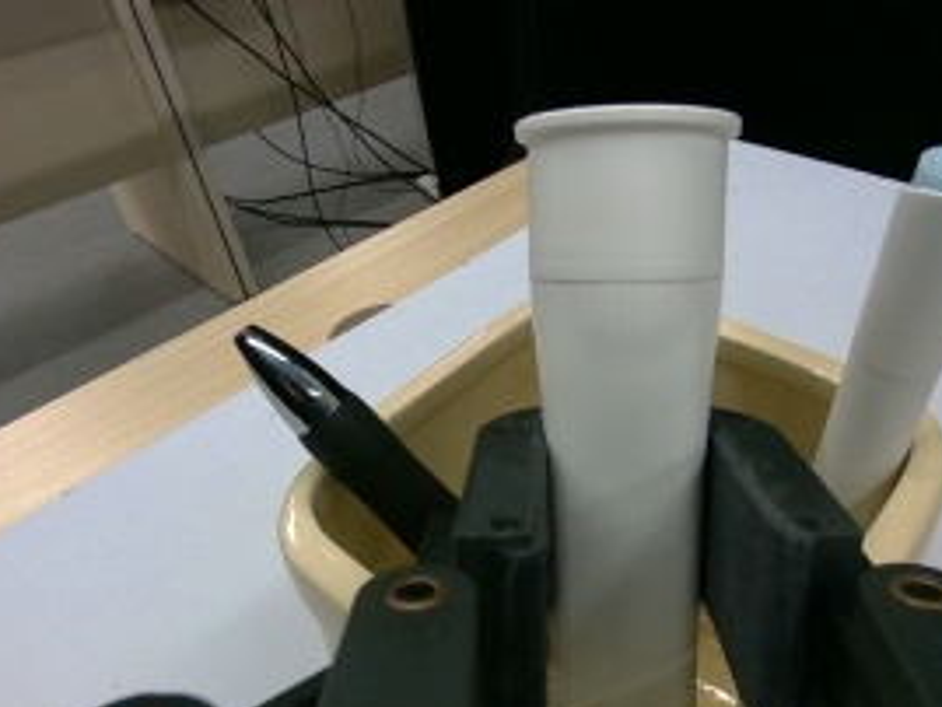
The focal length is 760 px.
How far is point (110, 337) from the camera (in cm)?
165.3
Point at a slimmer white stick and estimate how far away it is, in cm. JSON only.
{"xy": [912, 316], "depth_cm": 9.5}
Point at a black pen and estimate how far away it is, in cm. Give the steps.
Location: (348, 435)
Edge pixels: (313, 456), (365, 404)
Span in the image = sqrt((365 - 313)^2 + (456 - 404)^2) = 74 px
True span: about 1.1 cm
Depth = focal length * true span / span in the image = 760 * 1.1 / 74 = 11.3 cm
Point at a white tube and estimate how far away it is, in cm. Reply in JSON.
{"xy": [625, 400], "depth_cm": 8.9}
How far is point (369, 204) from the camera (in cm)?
197.2
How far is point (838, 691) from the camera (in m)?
0.076
